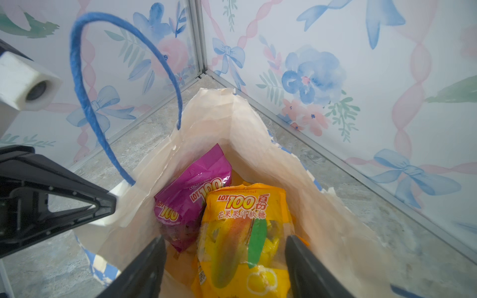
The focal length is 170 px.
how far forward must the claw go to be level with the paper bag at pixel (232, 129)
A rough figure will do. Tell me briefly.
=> 211 millimetres or so.
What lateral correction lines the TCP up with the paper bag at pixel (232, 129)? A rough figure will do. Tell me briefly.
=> For the paper bag at pixel (232, 129): 5 millimetres to the right.
